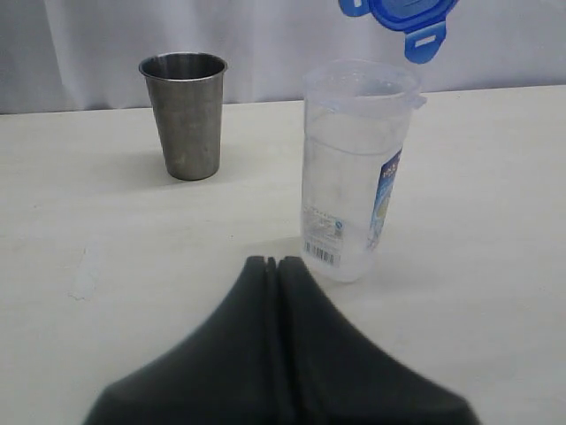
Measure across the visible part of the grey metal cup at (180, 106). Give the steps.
Real size ≈ 14.0 cm
Endpoints: (178, 178), (183, 52)
Size in pixels = √((183 - 178)² + (178 - 52)²) = 126 px
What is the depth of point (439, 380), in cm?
29.6
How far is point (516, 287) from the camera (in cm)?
37.1
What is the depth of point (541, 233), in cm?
43.2
